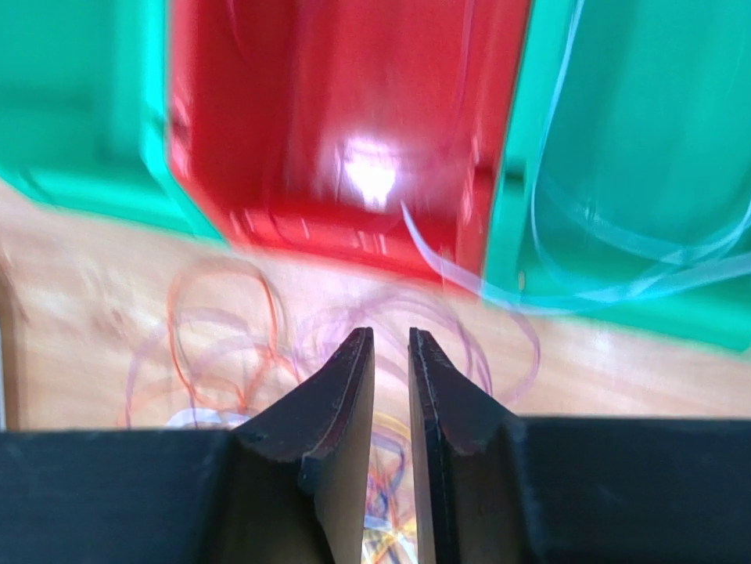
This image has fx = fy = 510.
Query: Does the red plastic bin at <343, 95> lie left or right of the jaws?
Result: left
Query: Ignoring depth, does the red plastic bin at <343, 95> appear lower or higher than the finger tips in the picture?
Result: higher
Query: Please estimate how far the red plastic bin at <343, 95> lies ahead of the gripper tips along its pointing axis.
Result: approx. 0.139 meters
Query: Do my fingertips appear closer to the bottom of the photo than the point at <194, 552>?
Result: no
